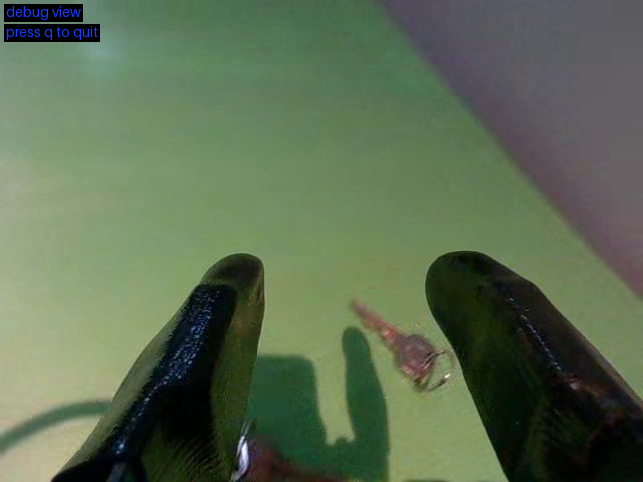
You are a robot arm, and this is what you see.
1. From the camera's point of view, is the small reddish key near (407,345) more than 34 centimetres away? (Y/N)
N
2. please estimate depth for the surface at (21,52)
Roughly 25.5 centimetres
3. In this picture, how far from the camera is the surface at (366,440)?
Roughly 17.1 centimetres
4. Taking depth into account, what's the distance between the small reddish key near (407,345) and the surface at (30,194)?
Roughly 20.0 centimetres
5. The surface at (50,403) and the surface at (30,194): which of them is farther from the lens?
The surface at (30,194)
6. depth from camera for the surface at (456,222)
Roughly 27.2 centimetres
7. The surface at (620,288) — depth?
Roughly 27.6 centimetres
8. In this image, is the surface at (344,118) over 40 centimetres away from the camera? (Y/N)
N
